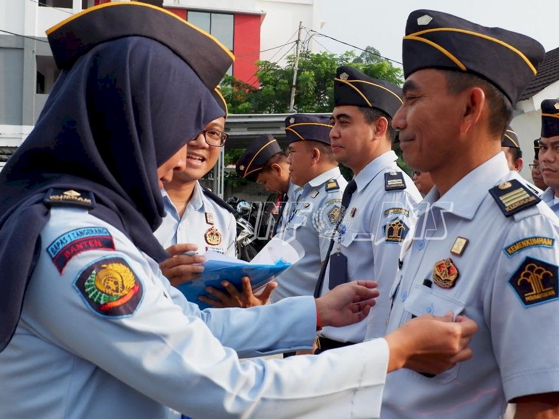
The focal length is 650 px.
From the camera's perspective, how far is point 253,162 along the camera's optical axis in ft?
25.5

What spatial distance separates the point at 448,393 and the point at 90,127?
4.05 feet

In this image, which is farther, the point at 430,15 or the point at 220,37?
the point at 220,37

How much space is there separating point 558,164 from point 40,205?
12.2ft

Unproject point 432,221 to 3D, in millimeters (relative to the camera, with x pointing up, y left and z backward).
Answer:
(-39, -506, -2159)

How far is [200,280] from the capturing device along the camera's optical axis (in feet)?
8.59

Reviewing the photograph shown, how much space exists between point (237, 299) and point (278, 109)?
21.4 m

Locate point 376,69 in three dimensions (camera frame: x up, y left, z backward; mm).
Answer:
(4774, -3302, -22224)

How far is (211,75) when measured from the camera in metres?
1.96

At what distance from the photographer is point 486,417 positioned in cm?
187

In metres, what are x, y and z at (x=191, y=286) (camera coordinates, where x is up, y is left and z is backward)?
(-0.32, 0.36, -2.70)

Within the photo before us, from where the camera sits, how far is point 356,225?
3.95 metres

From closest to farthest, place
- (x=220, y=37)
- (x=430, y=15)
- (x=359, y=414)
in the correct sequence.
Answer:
(x=359, y=414) → (x=430, y=15) → (x=220, y=37)

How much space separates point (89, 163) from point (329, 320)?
3.66 feet

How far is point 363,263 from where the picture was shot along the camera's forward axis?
3.86 metres

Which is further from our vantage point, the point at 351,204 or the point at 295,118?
the point at 295,118

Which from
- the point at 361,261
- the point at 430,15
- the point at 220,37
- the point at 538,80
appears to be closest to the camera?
the point at 430,15

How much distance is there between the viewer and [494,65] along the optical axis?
2.08m

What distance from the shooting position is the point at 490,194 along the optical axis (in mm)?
1982

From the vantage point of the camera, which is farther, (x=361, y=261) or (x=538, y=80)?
(x=538, y=80)

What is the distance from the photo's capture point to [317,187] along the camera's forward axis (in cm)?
554

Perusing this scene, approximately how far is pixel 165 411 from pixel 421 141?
3.84 ft

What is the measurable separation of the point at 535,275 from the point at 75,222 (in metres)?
1.17
